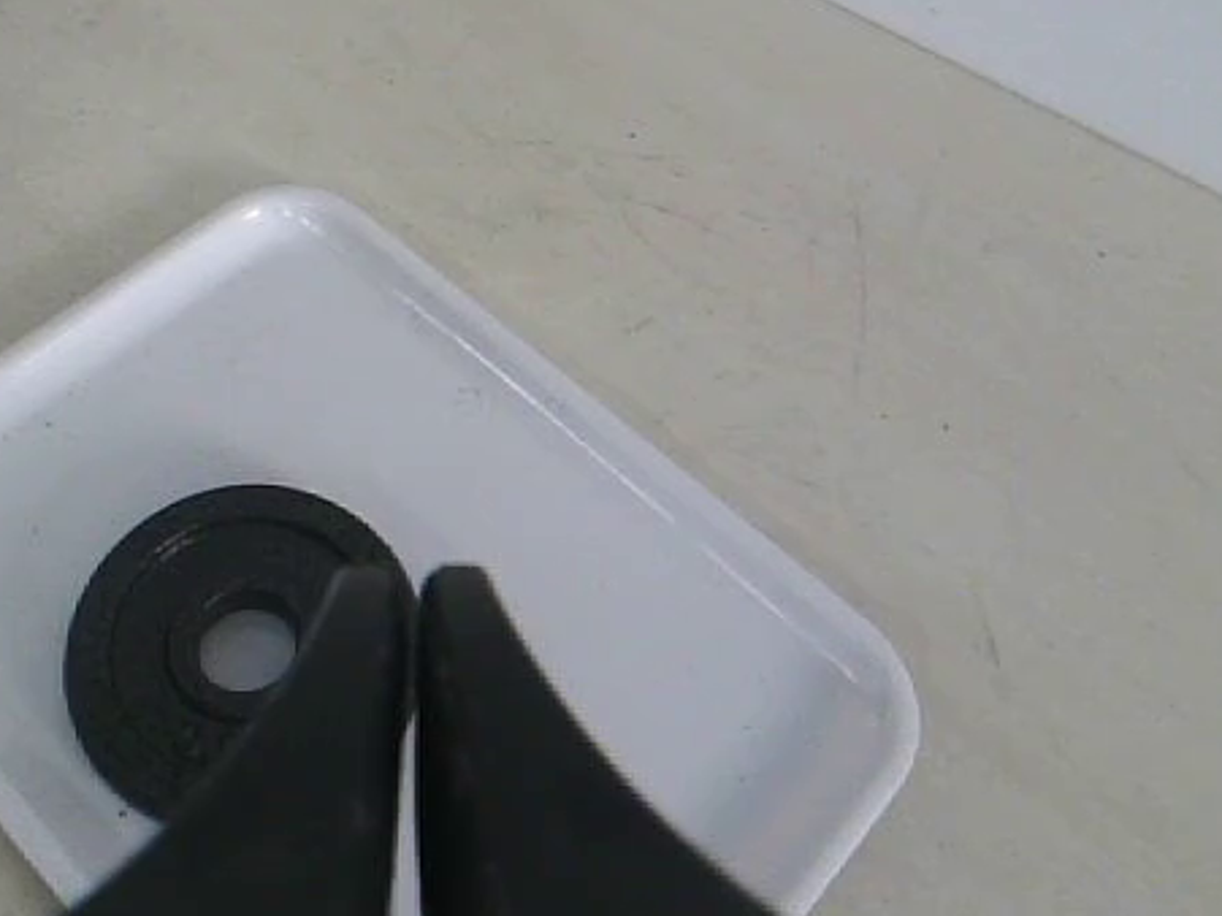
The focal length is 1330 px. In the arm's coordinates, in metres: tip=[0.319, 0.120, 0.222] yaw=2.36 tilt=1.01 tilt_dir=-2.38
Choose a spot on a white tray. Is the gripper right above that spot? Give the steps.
White tray: at (283, 345)
Spot straight below the gripper: below the picture
Gap right in the picture ≈ -0.034 m
Gap up in the picture ≈ 0.202 m
Picture right, in the arm's axes = (cos(yaw), sin(yaw)) = (cos(2.36), sin(2.36)) = (-0.710, 0.704)
Picture up, in the arm's axes = (-sin(yaw), cos(yaw)) = (-0.704, -0.710)
Move = gap right × picture right + gap up × picture up = -0.034 × (-0.710, 0.704) + 0.202 × (-0.704, -0.710) = (-0.118, -0.167) m
New position = tip + move = (0.319, 0.120) + (-0.118, -0.167) = (0.201, -0.047) m
Length of the move = √((-0.118)² + (-0.167)²) = 0.204 m
Lined up (within 0.02 m)? 0.204 ≥ 0.02, so no
